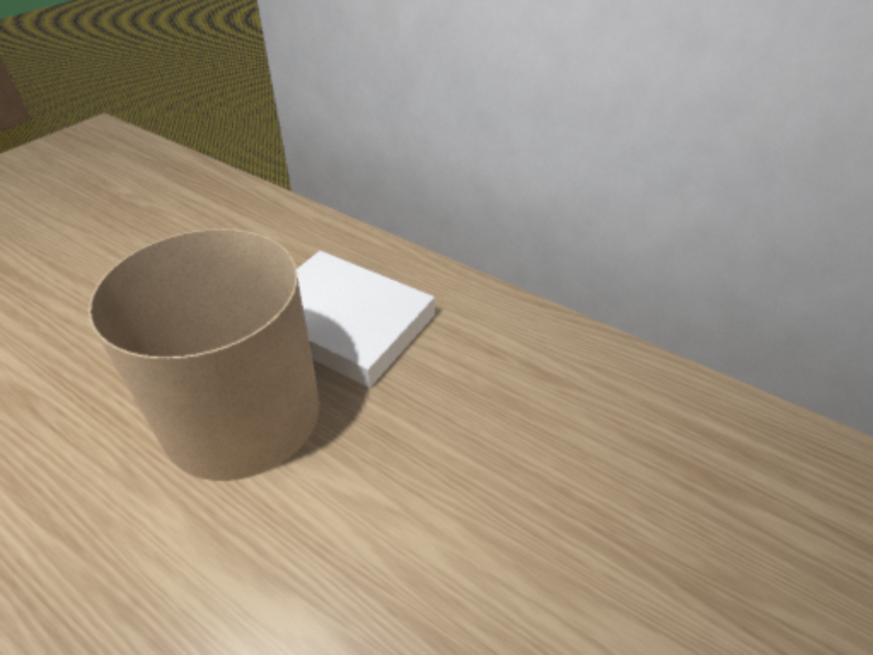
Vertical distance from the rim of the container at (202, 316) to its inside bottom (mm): 142 millimetres
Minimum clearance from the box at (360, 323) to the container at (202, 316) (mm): 14 millimetres
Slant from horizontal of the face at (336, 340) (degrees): 0 degrees
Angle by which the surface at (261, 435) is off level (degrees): 89 degrees
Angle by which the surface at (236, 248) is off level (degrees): 89 degrees
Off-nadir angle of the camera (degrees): 46 degrees
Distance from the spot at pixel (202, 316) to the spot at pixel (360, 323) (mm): 140 millimetres
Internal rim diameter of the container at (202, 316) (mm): 136 millimetres
